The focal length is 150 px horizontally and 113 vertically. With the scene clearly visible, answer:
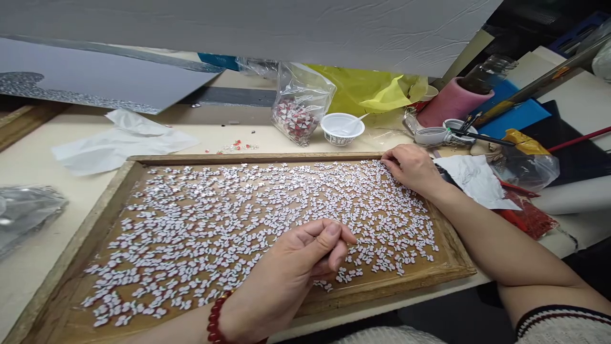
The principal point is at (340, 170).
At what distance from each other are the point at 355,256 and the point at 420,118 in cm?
46.0

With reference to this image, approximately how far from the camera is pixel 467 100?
1.055ft

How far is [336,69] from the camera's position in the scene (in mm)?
332

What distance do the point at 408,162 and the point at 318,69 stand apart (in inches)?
12.67

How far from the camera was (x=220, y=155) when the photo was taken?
24.9 centimetres

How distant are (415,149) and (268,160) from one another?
0.257 metres

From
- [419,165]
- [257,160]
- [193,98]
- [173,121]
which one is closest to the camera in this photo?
[419,165]

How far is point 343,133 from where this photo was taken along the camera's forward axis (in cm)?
33.8

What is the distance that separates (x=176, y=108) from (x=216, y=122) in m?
0.093

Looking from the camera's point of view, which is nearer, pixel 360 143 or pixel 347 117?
pixel 347 117

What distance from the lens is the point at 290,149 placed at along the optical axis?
0.301 metres

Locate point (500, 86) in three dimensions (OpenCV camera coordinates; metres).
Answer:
(0.349, -0.243, 0.329)

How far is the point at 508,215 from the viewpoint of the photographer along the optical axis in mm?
270

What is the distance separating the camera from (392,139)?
14.43 inches

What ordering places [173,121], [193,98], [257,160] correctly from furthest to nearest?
[193,98] > [173,121] > [257,160]

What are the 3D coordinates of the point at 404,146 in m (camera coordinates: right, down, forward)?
(0.115, -0.059, 0.272)

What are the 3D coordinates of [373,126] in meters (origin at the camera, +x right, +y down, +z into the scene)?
(0.082, -0.148, 0.380)

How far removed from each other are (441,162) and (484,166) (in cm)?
10.6

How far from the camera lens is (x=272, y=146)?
0.298 meters

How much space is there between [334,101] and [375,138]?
0.144 m

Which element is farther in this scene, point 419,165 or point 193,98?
point 193,98

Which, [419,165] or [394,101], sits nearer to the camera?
[419,165]

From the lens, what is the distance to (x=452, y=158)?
0.324 metres
